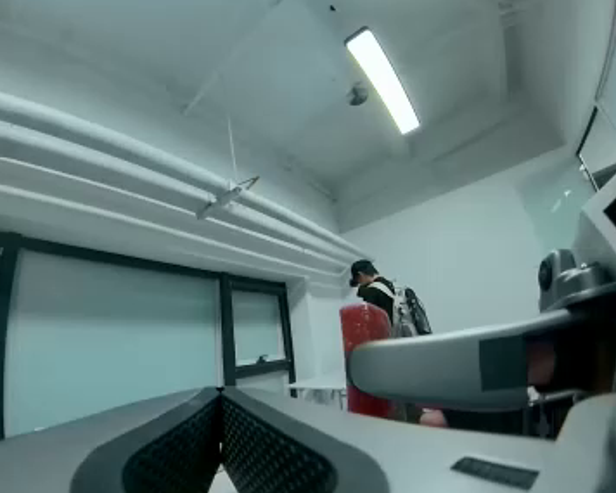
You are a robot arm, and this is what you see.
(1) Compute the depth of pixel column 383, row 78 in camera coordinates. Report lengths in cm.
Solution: Roughly 195.2 centimetres
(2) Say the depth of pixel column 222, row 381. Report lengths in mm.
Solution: Roughly 1966 millimetres
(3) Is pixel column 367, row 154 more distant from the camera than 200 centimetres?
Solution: Yes
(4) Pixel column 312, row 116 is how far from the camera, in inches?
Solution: Roughly 110.5 inches
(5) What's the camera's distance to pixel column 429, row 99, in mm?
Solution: Roughly 2975 millimetres
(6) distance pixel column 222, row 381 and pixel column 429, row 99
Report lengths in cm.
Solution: Roughly 373.5 centimetres
